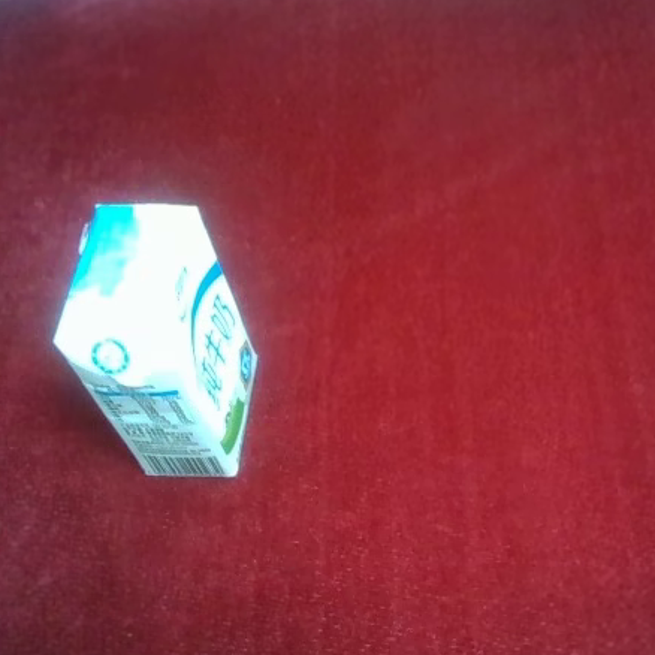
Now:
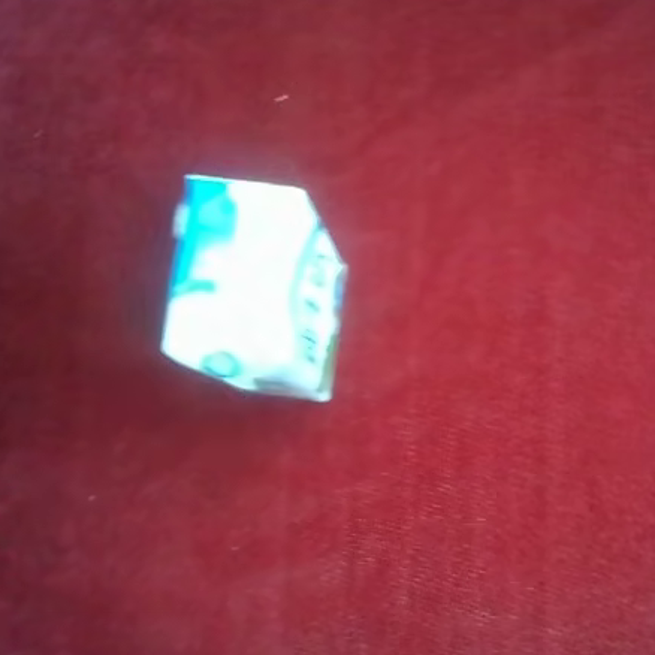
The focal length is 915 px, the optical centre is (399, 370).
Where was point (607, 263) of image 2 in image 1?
[506, 335]
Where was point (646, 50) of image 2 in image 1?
[522, 176]
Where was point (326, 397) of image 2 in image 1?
[235, 467]
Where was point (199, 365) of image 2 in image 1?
[88, 358]
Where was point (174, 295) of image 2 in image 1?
[68, 298]
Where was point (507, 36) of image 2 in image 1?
[401, 175]
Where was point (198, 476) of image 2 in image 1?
[99, 559]
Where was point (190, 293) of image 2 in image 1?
[84, 292]
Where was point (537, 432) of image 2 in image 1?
[451, 487]
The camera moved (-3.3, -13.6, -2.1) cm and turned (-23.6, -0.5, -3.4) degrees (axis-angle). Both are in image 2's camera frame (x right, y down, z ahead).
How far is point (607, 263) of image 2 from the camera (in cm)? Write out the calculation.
In image 1: (506, 335)
Lens distortion: small
Corrected for the turn = (506, 335) rotated by (23.6, 0.5, 3.4) degrees = (540, -64)
Shift in y = -64 - 263 = -327 px
Pixels from centre = -64 - 370 = -434 px
Depth = (focal length * move down - pixels from centre * move ahead) / shift = (915 * (-13.6) - (-434) * (-2.1)) / (-327) = (-12444 - 911.4) / (-327) = -13355.4 / (-327) = 40.8 cm
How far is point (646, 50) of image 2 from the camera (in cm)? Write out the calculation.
In image 1: (522, 176)
Lens distortion: small
Corrected for the turn = (522, 176) rotated by (23.6, 0.5, 3.4) degrees = (582, -274)
Shift in y = -274 - 50 = -324 px
Pixels from centre = -274 - 370 = -644 px
Depth = (focal length * move down - pixels from centre * move ahead) / shift = (915 * (-13.6) - (-644) * (-2.1)) / (-324) = (-12444 - 1352.4) / (-324) = -13796.4 / (-324) = 42.6 cm
